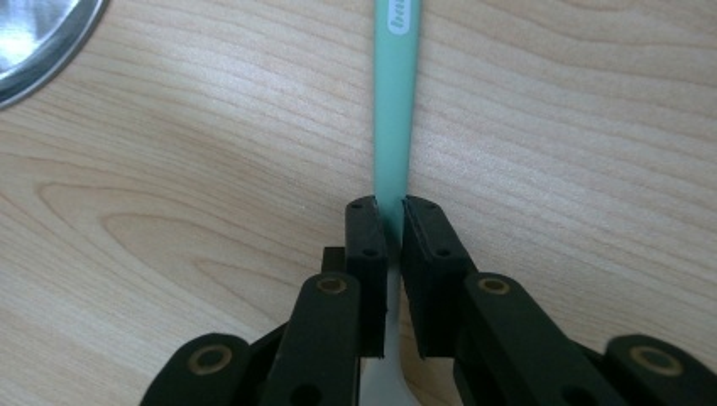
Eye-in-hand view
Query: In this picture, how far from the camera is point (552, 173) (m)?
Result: 0.121
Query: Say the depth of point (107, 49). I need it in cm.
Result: 13.5
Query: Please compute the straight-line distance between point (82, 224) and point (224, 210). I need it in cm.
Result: 5.6
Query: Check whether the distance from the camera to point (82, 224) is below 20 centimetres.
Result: yes
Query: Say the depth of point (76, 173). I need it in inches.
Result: 5.4
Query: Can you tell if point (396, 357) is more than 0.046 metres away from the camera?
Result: yes
